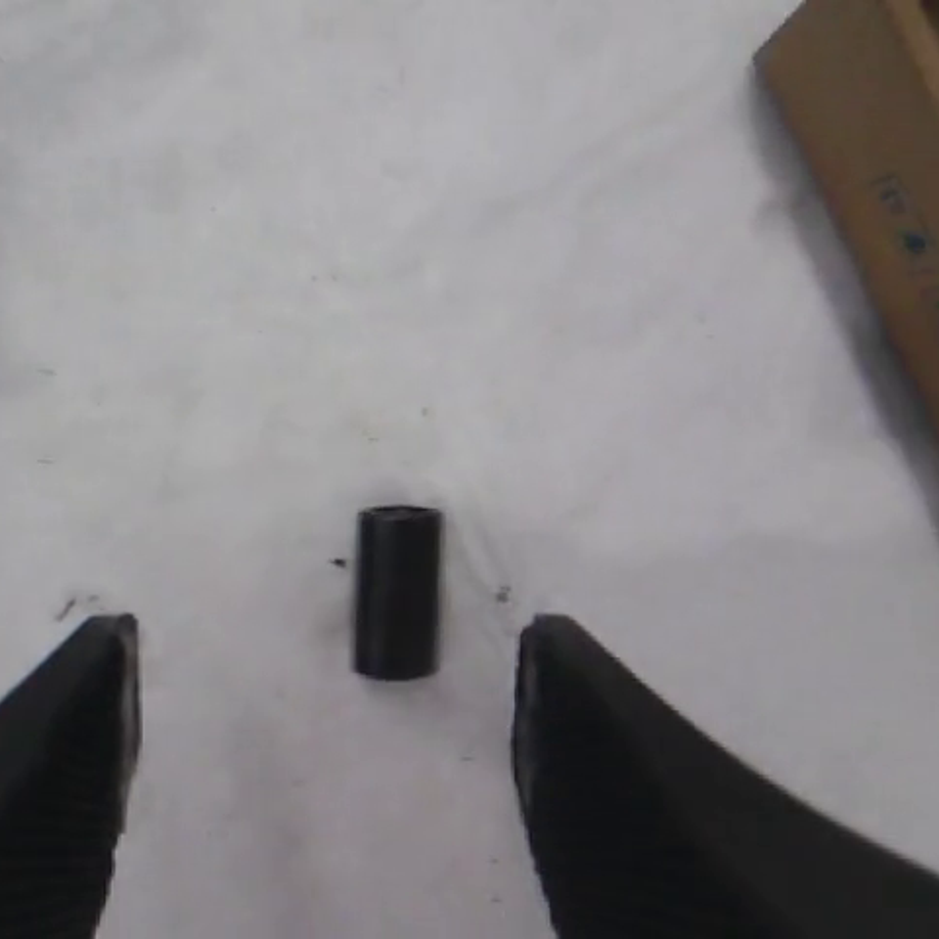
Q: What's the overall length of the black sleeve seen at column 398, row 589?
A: approximately 3.6 cm
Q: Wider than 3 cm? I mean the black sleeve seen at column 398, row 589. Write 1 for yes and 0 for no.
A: 0
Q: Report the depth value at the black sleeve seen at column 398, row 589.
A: approximately 19.5 cm
